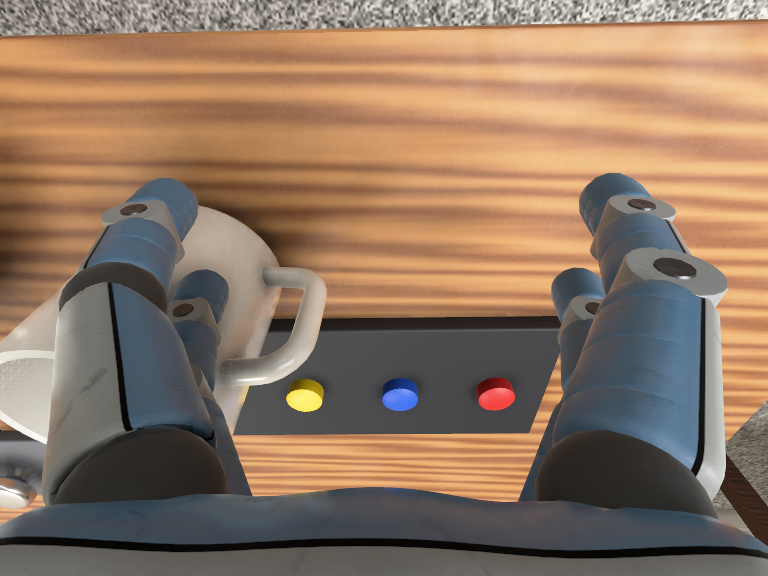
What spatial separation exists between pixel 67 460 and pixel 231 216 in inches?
7.05

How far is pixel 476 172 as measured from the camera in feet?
0.62

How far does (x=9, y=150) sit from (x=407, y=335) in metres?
0.23

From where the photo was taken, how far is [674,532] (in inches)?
1.26

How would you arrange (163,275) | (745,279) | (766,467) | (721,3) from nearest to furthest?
1. (163,275)
2. (745,279)
3. (721,3)
4. (766,467)

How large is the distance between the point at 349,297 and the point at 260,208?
77mm

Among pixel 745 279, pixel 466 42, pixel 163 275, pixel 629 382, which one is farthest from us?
pixel 745 279

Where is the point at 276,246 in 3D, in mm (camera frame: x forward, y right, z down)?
(216, -64, -25)

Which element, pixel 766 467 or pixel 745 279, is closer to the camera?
pixel 745 279

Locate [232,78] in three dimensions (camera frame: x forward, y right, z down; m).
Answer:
(0.164, -0.069, -0.095)

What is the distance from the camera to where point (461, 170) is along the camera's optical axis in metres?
0.19

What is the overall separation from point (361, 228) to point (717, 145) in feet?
0.61

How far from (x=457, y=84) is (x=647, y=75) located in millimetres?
85

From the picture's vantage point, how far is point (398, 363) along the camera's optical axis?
255 millimetres

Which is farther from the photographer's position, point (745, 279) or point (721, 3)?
point (721, 3)

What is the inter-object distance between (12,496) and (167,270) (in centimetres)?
41.1

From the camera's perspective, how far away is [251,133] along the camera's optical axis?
0.18m

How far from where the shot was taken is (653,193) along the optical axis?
0.20 metres

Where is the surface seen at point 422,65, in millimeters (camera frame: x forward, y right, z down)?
(161, 17, -99)

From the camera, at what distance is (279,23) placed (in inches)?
29.88

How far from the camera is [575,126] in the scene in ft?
0.58

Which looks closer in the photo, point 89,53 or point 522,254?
point 89,53

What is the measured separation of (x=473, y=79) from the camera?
0.16 metres
